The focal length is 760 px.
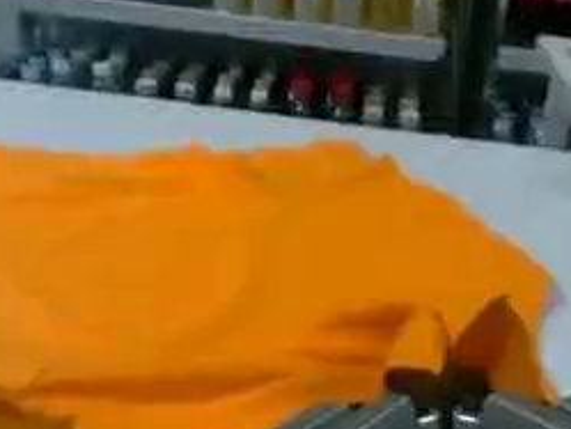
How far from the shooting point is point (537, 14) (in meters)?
1.349

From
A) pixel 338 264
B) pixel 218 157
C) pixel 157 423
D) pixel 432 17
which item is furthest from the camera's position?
pixel 432 17

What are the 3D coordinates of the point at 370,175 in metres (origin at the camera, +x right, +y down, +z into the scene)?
(0.068, -0.030, 0.592)

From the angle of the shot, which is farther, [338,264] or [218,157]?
[218,157]

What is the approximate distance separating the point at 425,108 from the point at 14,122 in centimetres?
98.3

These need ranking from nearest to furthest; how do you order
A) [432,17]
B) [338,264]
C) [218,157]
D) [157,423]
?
[157,423] < [338,264] < [218,157] < [432,17]

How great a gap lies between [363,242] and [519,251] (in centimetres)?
10.2

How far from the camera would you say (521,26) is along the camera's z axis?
1.355 m

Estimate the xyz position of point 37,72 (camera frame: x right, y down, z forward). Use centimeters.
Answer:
(-45.7, -26.7, 153.4)

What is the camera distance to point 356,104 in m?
1.510

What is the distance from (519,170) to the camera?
642 millimetres

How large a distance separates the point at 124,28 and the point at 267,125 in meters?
1.035

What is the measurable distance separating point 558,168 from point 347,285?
1.011 feet

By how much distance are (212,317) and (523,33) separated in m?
1.119

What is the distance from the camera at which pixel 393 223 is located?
52.0cm

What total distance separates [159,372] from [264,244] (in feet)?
0.543

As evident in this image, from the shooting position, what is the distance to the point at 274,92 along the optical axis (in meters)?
1.532

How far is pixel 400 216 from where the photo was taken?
1.741 ft

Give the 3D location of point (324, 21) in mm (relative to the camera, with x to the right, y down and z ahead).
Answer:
(76, -352, 1403)

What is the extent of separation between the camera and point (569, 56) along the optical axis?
3.617ft

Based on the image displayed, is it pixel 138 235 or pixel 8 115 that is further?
pixel 8 115

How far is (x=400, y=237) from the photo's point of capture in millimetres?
502

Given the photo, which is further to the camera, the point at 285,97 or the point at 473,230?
the point at 285,97
